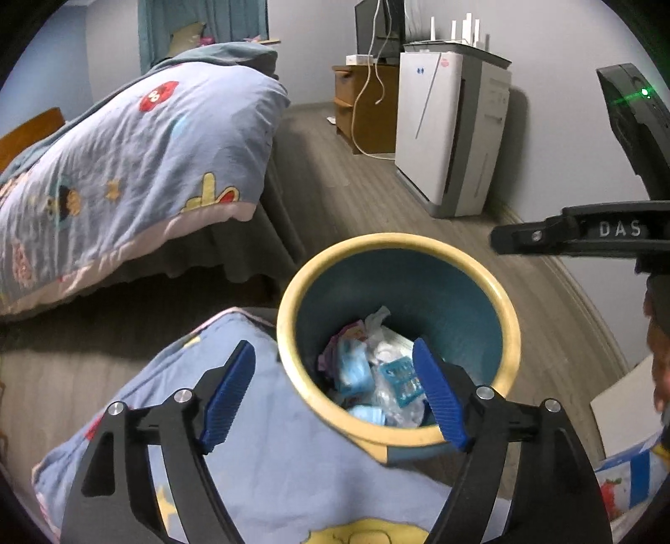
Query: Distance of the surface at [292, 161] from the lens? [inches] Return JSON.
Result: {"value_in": 48.0}
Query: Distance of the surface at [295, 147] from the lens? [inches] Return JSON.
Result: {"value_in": 54.1}
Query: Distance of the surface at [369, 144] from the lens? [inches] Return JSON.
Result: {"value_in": 48.2}
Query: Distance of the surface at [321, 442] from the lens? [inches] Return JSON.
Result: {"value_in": 7.4}
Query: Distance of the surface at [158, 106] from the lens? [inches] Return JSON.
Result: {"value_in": 10.2}
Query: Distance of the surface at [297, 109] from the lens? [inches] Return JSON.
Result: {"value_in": 94.6}
